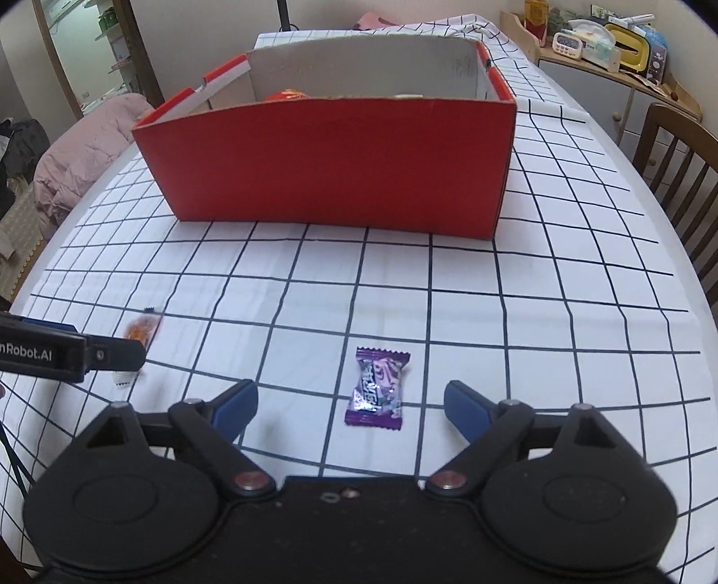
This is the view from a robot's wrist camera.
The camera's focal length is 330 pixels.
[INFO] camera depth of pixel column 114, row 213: 0.325 m
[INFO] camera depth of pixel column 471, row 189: 0.192 m
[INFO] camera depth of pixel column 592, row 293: 0.191 m
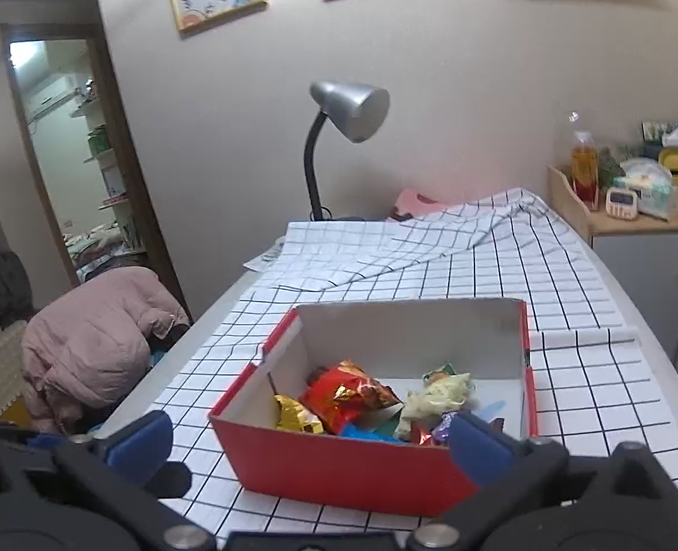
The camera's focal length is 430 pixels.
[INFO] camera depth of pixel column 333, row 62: 1.077 m
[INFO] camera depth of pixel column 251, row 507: 0.373 m
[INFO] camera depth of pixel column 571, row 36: 0.890 m
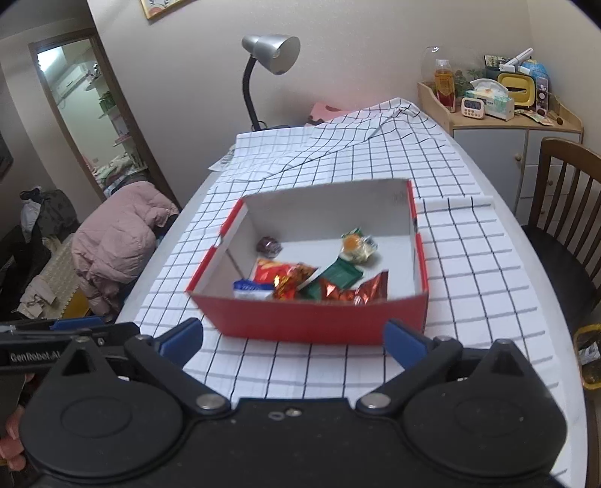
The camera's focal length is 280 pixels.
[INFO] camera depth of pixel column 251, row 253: 0.489 m
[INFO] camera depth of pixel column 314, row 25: 0.767 m
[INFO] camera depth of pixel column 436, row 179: 0.533 m
